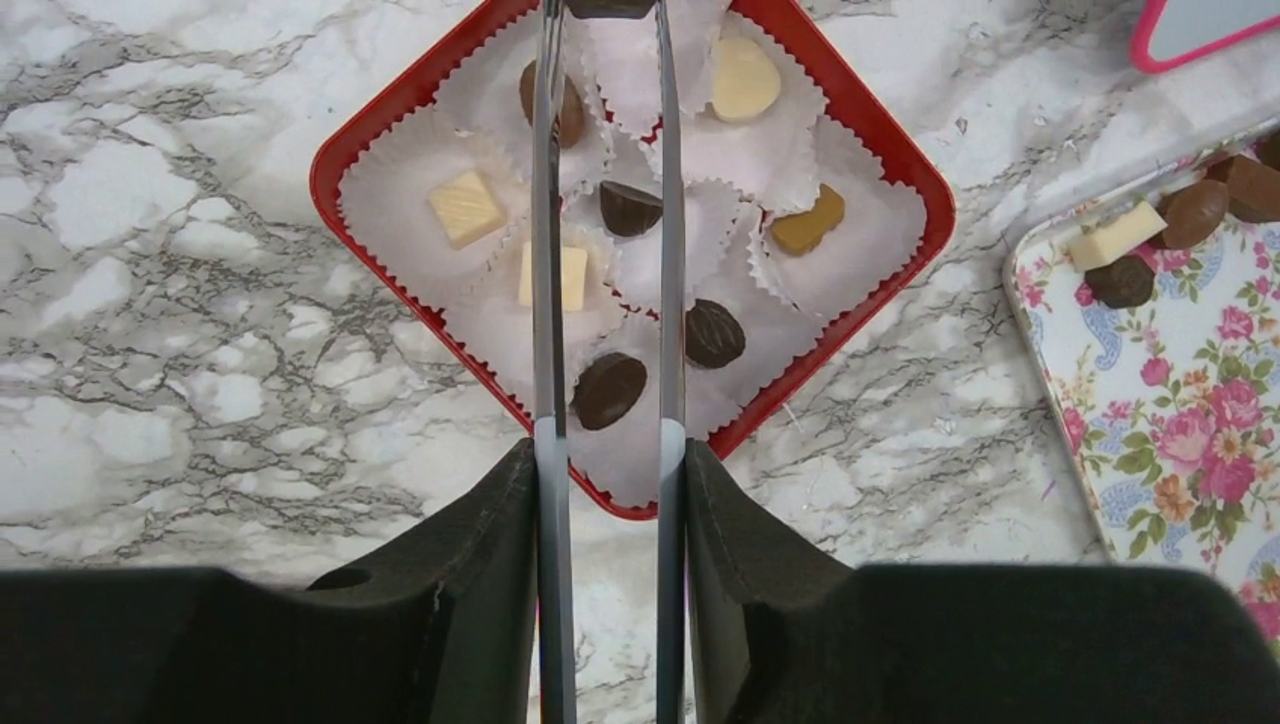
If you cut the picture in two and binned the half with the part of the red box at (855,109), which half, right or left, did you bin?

right

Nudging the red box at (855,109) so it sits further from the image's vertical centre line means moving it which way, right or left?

right

